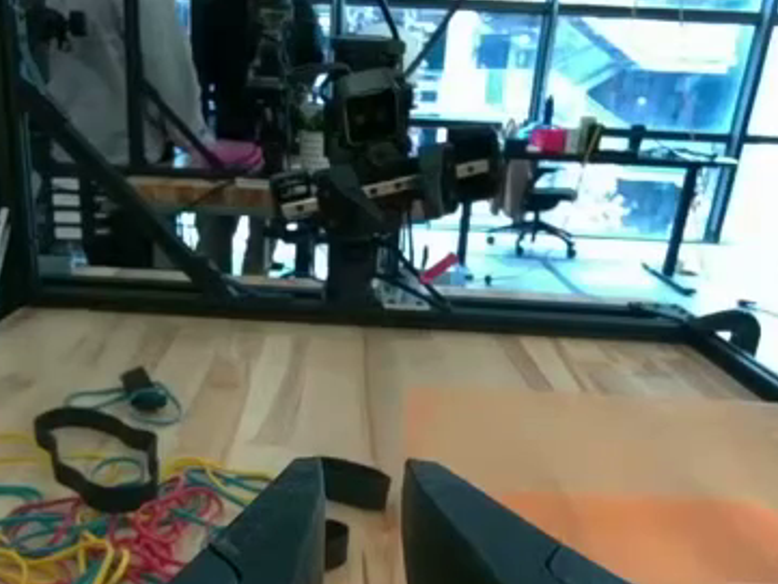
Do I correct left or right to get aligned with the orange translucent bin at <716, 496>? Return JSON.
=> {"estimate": "right"}
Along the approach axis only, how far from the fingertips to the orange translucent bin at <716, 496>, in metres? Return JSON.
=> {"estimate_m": 0.298}
